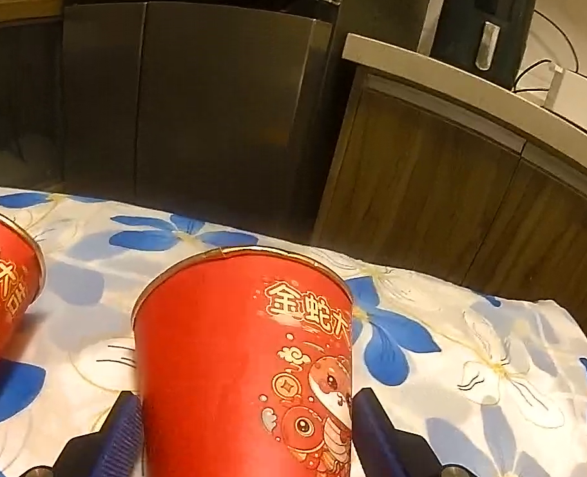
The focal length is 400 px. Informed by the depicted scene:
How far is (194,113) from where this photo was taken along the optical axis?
2.256ft

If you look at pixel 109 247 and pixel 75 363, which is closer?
pixel 75 363

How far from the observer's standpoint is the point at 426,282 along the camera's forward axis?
0.976 ft

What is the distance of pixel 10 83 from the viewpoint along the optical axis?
814 millimetres

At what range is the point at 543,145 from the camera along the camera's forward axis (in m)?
0.54

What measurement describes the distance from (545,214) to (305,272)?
0.62 meters

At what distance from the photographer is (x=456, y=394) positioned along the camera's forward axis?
189 mm

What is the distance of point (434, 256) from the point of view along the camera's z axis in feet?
2.31

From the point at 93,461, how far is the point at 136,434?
3.0 cm

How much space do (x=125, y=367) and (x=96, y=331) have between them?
24mm

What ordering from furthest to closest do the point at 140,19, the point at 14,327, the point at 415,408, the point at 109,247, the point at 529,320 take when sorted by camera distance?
the point at 140,19 > the point at 529,320 > the point at 109,247 > the point at 415,408 > the point at 14,327

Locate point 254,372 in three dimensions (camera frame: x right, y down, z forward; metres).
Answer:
(-0.010, 0.034, 0.097)

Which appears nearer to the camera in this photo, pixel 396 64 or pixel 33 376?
pixel 33 376

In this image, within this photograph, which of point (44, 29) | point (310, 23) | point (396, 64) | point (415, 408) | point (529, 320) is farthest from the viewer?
point (44, 29)

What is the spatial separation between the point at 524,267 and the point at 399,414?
0.59m

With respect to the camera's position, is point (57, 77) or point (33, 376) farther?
point (57, 77)

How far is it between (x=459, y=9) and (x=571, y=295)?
0.65m

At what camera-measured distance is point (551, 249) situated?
23.01 inches

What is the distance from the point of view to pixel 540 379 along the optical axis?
0.23 metres

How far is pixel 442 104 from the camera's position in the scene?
607 millimetres

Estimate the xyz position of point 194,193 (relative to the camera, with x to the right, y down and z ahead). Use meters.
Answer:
(-0.191, -0.092, 0.760)

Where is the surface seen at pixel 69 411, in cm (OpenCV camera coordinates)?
(-8.1, 6.1, 11.8)

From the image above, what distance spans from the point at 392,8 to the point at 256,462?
0.91 meters
